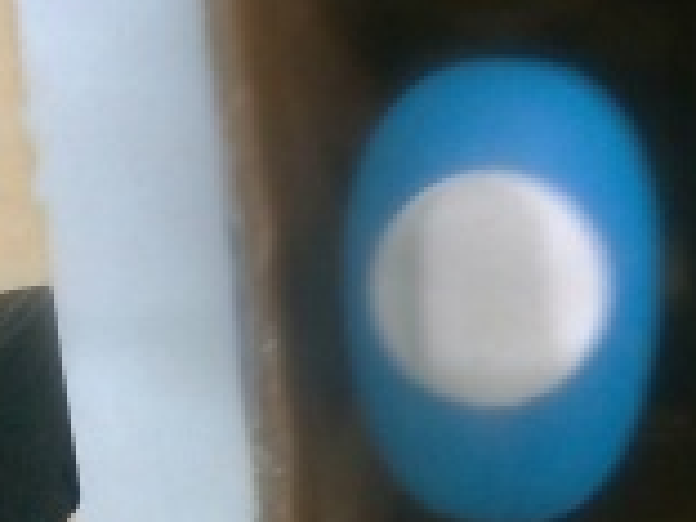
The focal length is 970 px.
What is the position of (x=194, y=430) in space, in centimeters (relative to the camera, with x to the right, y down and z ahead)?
(-5.5, 6.2, 36.3)

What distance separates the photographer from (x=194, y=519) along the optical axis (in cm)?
36.8

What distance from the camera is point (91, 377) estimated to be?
372mm

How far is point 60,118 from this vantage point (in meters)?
0.361

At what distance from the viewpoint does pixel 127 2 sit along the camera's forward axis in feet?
1.142

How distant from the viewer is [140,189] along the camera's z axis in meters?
0.356

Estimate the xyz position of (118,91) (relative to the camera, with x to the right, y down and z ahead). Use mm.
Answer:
(-80, -60, 353)

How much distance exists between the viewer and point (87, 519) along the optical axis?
379 mm

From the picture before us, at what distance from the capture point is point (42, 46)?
1.178 ft

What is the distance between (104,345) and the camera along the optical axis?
36.8cm

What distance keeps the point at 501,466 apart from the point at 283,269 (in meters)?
0.054

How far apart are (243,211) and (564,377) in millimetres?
63

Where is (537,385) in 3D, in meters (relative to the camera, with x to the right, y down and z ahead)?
(0.028, 0.019, 0.142)

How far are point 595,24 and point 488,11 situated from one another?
34mm

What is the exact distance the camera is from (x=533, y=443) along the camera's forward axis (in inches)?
5.86
